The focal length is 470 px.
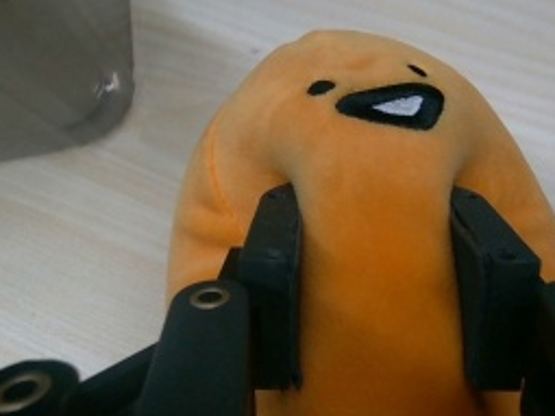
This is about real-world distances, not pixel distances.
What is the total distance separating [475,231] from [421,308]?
1.7cm

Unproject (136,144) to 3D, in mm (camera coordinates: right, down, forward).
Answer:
(-66, -30, 229)

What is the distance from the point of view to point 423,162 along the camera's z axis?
0.093 m

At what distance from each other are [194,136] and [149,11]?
0.244 ft

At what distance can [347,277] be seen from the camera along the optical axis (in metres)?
0.085

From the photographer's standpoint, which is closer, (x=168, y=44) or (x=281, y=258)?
(x=281, y=258)

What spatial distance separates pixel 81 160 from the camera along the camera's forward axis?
23.1 centimetres

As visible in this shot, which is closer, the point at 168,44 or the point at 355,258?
the point at 355,258

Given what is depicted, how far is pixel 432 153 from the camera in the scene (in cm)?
9.6

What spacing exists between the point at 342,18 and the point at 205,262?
0.168 metres

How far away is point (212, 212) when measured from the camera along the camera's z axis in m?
0.120

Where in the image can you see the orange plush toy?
(358, 179)

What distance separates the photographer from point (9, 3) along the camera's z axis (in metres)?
0.255

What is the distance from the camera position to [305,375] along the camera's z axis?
0.083 meters

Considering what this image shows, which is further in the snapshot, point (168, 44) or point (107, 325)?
point (168, 44)

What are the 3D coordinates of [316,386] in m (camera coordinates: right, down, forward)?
(0.007, 0.031, 0.082)

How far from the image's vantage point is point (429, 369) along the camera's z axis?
0.081m

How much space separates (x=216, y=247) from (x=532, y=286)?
0.071 m
